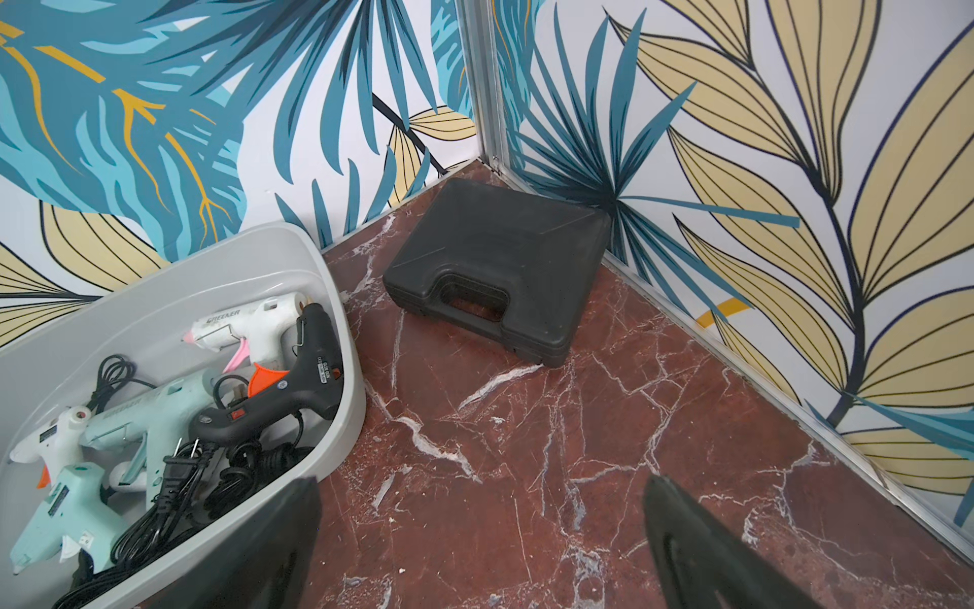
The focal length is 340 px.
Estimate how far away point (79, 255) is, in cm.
39.9
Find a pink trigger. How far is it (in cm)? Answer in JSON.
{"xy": [241, 353], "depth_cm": 43.4}
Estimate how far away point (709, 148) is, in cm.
30.7
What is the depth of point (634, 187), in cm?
40.7
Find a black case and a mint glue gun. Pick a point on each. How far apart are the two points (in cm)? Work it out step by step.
Black case: pixel (505, 250), depth ≈ 40.3 cm
Mint glue gun: pixel (72, 516), depth ≈ 32.2 cm
Difference in the image plane ≈ 48.2 cm
Depth difference = 40.3 − 32.2 = 8.1 cm
Total distance = √(difference in the image plane² + depth difference²) = √(48.2² + 8.1²) = 48.9 cm
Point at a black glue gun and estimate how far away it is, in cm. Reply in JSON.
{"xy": [309, 387], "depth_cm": 37.3}
